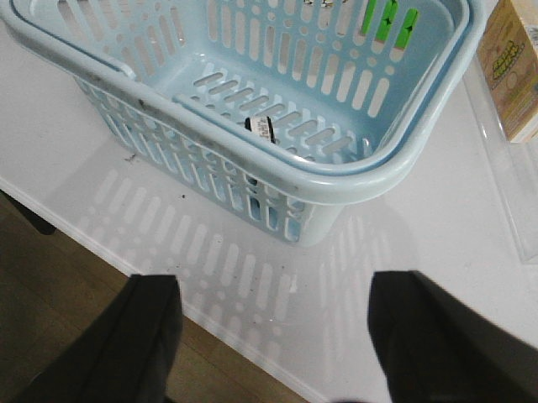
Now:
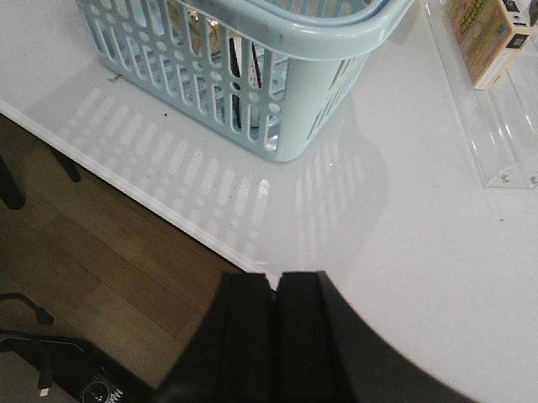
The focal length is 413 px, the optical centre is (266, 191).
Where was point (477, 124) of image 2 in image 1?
[514, 185]
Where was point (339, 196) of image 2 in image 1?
[365, 280]
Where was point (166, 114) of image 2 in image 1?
[183, 196]
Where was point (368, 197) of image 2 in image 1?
hidden
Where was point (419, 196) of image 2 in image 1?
[451, 277]
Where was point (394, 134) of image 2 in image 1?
[423, 203]
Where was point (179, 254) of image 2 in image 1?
hidden
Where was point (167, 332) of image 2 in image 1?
[199, 355]
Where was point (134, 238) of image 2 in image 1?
hidden
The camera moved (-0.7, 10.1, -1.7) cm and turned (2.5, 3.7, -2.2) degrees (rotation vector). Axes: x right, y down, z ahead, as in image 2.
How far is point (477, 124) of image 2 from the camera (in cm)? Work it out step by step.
In image 1: (514, 185)
Lens distortion: small
With the camera's turn undone = (514, 185) rotated by (-2.5, -3.7, 2.2) degrees = (479, 212)
Parallax in y = 212 - 124 = 88 px
Pixels from centre = 212 - 191 = 21 px
Depth = (focal length * move down - pixels from centre * move ahead) / parallax = (413 * 10.1 - 21 * (-1.7)) / 88 = (4171.3 - (-35.7)) / 88 = 4207 / 88 = 47.8 cm
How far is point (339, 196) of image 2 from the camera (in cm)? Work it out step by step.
In image 1: (365, 280)
Lens distortion: small
With the camera's turn undone = (365, 280) rotated by (-2.5, -3.7, 2.2) degrees = (334, 301)
Parallax in y = 301 - 196 = 105 px
Pixels from centre = 301 - 191 = 110 px
Depth = (focal length * move down - pixels from centre * move ahead) / parallax = (413 * 10.1 - 110 * (-1.7)) / 105 = (4171.3 - (-187)) / 105 = 4358.3 / 105 = 41.5 cm
